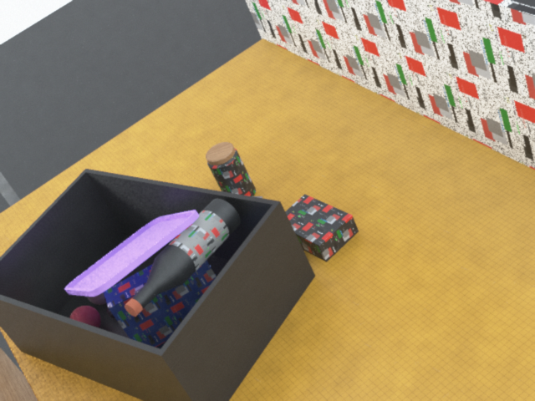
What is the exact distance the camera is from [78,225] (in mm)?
2089

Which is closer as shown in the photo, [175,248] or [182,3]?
[175,248]

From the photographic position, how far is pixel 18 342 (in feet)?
6.489

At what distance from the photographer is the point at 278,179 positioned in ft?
7.092

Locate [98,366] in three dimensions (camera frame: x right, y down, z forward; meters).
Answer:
(-0.344, 0.338, 1.768)

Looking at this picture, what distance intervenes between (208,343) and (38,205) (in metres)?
1.058

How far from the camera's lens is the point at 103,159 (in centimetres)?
254.4

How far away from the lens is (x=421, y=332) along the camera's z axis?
64.39 inches

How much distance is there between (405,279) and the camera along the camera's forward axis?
1752mm

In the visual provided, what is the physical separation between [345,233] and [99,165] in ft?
3.077

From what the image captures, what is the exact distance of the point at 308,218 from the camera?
1.923m

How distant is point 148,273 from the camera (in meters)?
1.808

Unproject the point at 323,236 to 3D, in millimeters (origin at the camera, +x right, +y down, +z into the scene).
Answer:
(119, 78, 1859)

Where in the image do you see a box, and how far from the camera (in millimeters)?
(321, 226), 1886 millimeters

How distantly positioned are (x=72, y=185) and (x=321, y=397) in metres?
0.824

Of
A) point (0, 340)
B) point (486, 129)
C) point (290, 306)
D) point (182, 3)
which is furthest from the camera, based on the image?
point (182, 3)

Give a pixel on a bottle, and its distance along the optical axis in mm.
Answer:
(187, 252), 1704 mm

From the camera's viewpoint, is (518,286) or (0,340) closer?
(518,286)

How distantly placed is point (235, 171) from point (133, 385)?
0.588 meters
